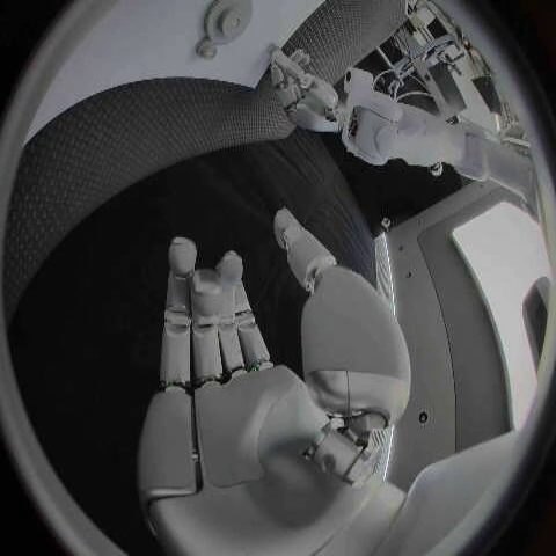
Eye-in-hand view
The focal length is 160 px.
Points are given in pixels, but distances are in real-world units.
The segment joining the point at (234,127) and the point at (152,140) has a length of 8.8 in.
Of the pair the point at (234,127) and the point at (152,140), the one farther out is the point at (234,127).
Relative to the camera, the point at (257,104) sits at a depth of 11.7 in.
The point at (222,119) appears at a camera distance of 10.3 in.
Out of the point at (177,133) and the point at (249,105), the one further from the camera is the point at (249,105).
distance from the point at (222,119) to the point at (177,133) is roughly 4.4 in
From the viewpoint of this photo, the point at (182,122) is 7.2 in away.
